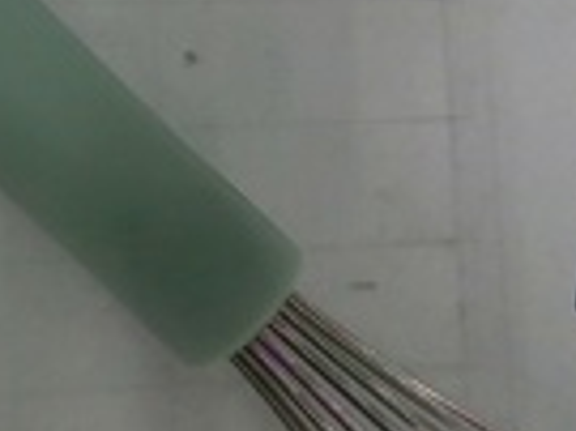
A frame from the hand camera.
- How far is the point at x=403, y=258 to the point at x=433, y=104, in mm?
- Around 25 mm.
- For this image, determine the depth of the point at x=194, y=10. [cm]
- 14.5 cm, roughly.
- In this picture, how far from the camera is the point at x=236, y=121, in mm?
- About 148 mm.
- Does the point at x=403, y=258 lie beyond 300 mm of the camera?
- no
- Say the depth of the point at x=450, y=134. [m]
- Roughly 0.161 m from the viewpoint.
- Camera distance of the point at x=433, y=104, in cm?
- About 16.0 cm.
